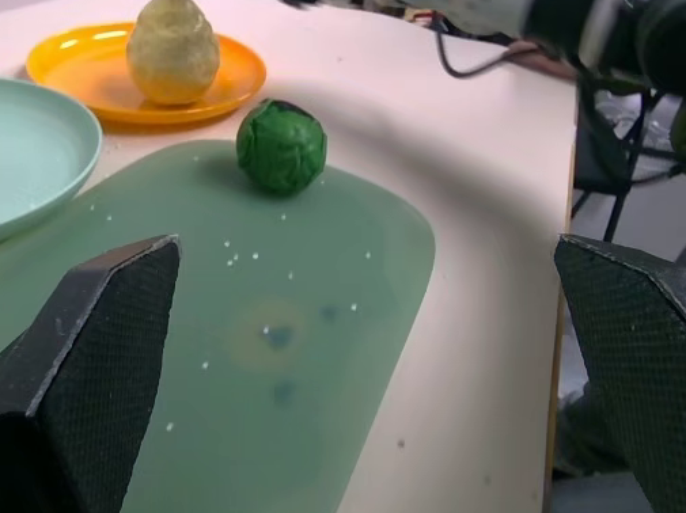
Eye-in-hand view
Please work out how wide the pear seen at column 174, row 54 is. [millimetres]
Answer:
68
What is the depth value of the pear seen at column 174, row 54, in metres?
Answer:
0.392
